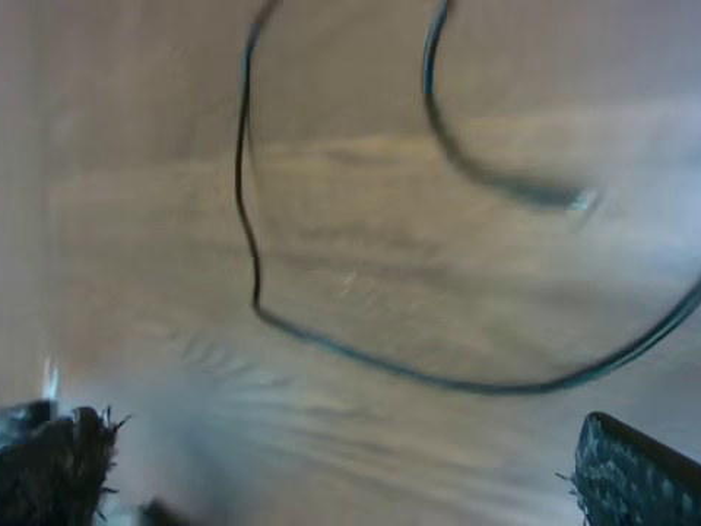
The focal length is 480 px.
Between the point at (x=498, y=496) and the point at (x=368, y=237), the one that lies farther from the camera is the point at (x=368, y=237).
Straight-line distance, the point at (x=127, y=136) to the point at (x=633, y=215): 0.512 m.
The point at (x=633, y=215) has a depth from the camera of 0.181 m.
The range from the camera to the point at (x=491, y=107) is 0.219 m.
